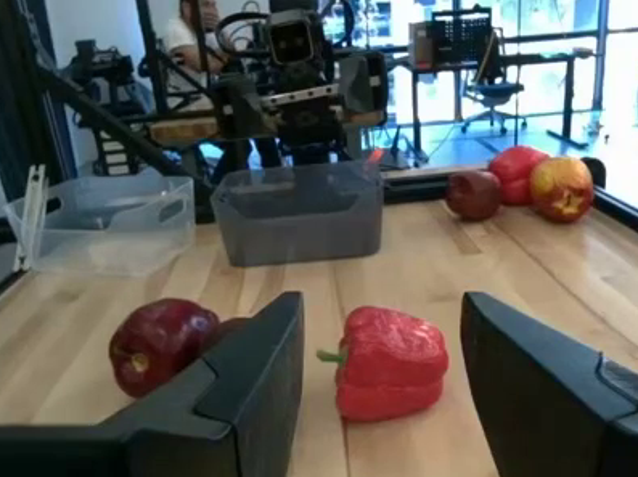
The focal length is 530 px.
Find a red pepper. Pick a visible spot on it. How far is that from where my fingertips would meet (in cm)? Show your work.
Where the fingertips would meet: at (398, 324), depth ≈ 10.9 cm
Red pepper: at (392, 357), depth ≈ 33.1 cm
Forward = object depth − fingertip depth = 33.1 − 10.9 = 22.2 cm
Right of the fingertips ≈ 1.8 cm
Down from the fingertips ≈ 5.8 cm
Total distance = √(forward² + right² + down²) = √(22.2² + 1.8² + 5.8²) = 23.0 cm
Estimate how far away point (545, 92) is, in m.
3.935
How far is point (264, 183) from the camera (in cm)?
62.4
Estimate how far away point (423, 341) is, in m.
0.348
